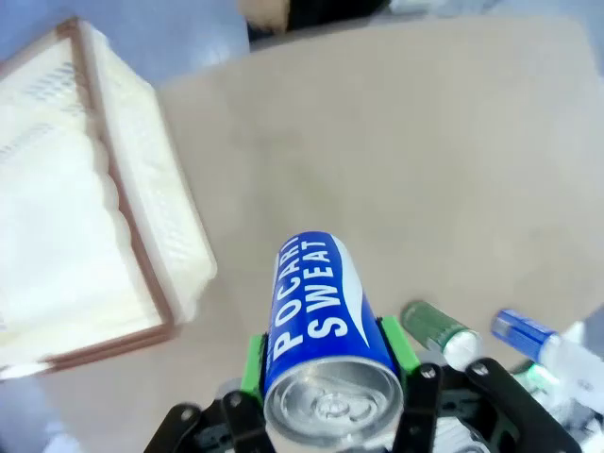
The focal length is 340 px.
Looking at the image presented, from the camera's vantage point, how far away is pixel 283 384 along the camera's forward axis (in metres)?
0.104

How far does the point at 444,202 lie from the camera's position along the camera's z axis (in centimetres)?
44.5

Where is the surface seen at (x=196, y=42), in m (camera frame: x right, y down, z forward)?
(-0.444, -0.798, 1.139)

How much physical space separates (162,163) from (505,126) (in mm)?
474

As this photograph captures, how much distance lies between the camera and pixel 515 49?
0.419 metres

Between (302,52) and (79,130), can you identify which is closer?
(79,130)

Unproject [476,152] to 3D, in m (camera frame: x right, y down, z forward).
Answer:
(0.241, -0.132, 0.438)

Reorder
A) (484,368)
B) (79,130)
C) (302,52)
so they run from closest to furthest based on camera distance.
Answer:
(484,368) → (79,130) → (302,52)

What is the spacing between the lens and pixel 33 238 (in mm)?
191

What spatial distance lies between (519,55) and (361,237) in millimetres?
409

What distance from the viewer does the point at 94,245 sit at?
0.208 m

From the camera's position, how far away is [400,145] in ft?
1.382

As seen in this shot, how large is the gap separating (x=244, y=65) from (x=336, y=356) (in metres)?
0.381

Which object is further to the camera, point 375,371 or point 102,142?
point 102,142

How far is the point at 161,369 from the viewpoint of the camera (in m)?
0.433

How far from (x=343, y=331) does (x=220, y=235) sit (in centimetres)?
32.4

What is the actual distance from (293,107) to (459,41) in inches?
10.69

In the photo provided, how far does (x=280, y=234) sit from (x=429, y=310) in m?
0.221

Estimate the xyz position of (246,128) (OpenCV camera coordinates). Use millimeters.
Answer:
(-75, -139, 390)

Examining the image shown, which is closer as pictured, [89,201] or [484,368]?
[484,368]

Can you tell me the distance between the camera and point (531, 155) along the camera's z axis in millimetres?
453

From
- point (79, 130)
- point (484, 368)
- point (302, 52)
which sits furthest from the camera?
point (302, 52)

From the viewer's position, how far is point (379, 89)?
403 millimetres
